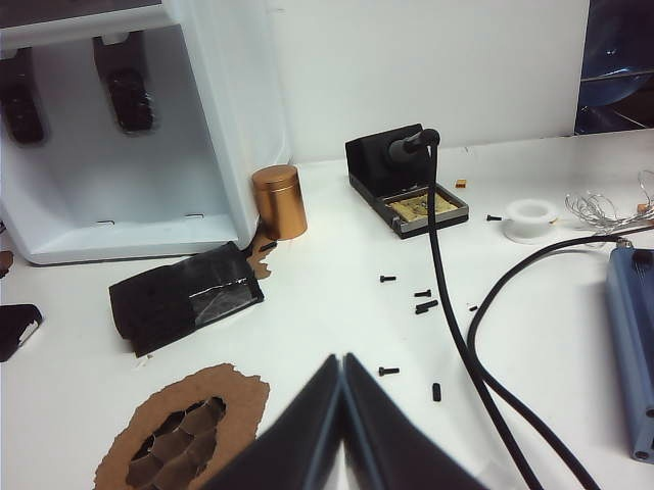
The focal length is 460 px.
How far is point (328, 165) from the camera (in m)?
0.633
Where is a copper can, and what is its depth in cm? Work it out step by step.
Location: (278, 194)
Opposite edges: (272, 165), (286, 238)
Size in the image = sqrt((286 - 272)**2 + (238 - 165)**2) = 74 px
Actual size ~ 7.4 cm
Distance from the camera = focal length * actual size / size in the image = 460 * 7.4 / 74 = 46.0 cm
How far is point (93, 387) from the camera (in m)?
0.331
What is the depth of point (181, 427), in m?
0.294
